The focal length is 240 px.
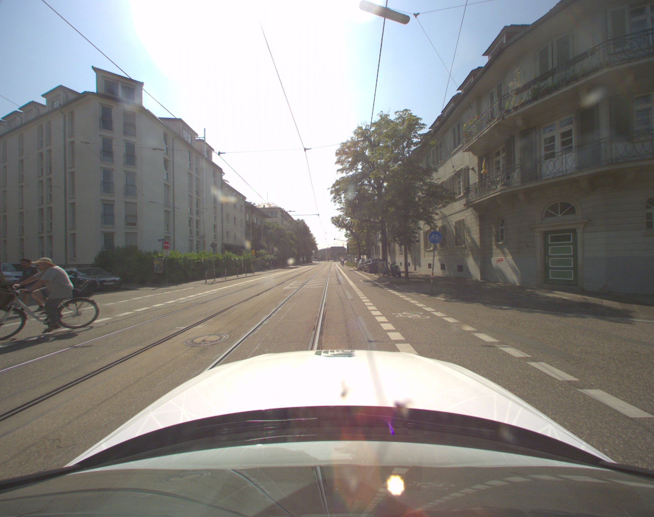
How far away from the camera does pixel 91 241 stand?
2051 centimetres

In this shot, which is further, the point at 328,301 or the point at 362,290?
the point at 362,290

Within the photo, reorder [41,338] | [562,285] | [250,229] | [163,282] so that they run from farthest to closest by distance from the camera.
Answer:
[250,229] > [163,282] > [562,285] > [41,338]

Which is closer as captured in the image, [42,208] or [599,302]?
[599,302]

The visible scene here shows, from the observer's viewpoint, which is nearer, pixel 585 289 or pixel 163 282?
pixel 585 289

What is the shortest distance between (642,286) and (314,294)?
12016 millimetres

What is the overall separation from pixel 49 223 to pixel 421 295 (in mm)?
33845

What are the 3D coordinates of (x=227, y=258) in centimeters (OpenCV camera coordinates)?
(-1108, 19, 2604)

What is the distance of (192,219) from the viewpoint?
30.3 m

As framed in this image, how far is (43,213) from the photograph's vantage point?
79.3 feet

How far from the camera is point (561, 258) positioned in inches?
411

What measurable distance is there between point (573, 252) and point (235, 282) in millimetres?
19280

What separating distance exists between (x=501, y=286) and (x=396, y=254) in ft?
73.2

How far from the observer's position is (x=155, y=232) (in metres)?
23.8

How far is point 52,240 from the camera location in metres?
22.9

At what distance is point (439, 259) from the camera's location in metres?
19.7

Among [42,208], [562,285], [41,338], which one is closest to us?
[41,338]

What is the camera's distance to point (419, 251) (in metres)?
24.9

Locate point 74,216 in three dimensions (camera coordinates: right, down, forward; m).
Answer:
(-22.96, -3.53, 21.83)

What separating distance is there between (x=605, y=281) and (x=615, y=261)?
785mm

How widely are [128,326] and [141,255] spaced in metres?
16.0

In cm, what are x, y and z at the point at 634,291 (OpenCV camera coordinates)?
(1087, 121, 879)

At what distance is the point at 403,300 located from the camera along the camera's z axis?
9.26 m
